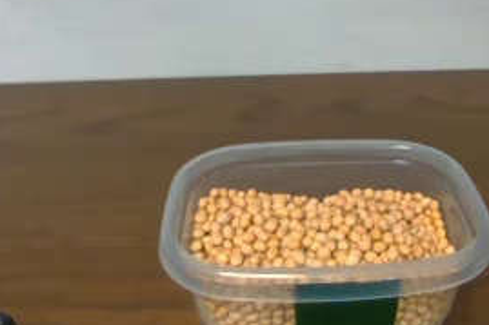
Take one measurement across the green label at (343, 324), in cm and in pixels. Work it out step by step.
Actual size ≈ 4.5 cm
Edge pixels: (297, 324), (393, 324)
Size in the image = 393 - 297 = 96 px
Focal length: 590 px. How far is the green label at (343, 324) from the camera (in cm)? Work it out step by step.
Distance from the camera = focal length · actual size / size in the image = 590 · 4.5 / 96 = 27.7 cm
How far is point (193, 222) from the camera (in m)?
0.300
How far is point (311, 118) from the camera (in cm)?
53.4
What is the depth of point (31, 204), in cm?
42.3
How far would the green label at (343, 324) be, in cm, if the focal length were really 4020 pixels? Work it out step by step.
Distance from the camera = focal length · actual size / size in the image = 4020 · 4.5 / 96 = 188.4 cm
